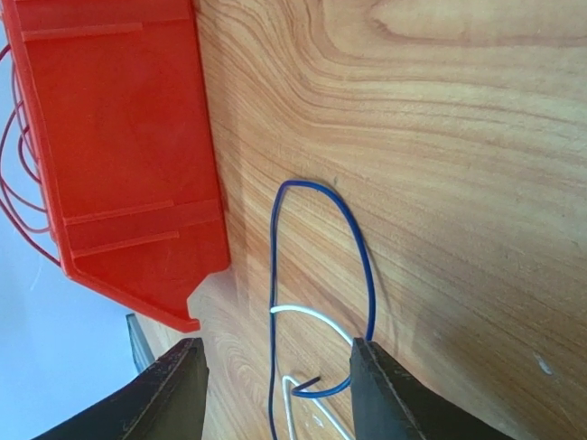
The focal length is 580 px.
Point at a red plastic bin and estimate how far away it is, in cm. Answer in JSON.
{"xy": [98, 12], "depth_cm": 24.3}
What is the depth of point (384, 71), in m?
0.139
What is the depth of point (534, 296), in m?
0.109
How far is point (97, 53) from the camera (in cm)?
24.7
